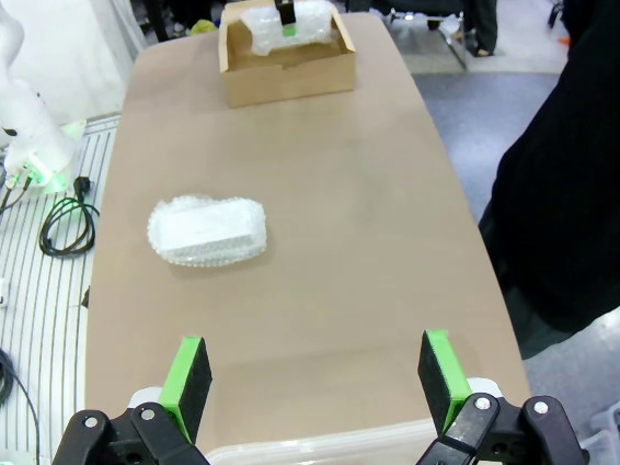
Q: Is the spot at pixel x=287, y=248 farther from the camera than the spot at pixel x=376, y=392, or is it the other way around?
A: the spot at pixel x=287, y=248
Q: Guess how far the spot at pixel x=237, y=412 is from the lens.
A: about 45.4 cm
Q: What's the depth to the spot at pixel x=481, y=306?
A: about 50.6 cm
